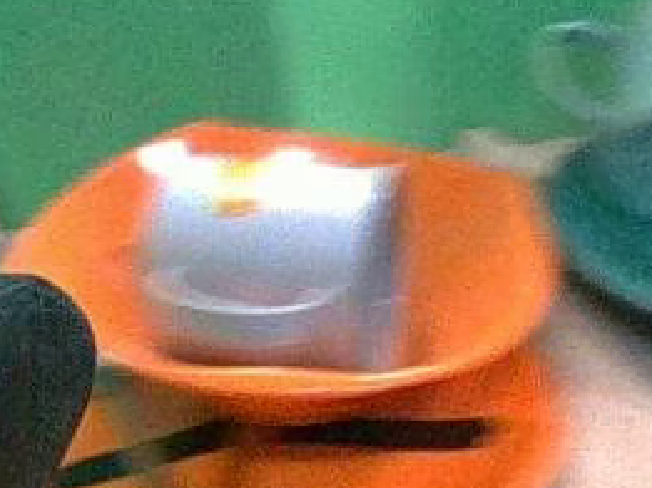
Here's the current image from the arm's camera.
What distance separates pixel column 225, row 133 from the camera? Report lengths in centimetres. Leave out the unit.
42.6

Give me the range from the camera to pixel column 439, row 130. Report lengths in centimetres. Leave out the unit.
53.9

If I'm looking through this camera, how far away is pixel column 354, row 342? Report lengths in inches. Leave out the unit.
12.6

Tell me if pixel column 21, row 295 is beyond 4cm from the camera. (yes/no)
Yes

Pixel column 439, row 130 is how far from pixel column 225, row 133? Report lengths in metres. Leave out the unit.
0.153

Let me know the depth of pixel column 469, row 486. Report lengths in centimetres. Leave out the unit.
30.8

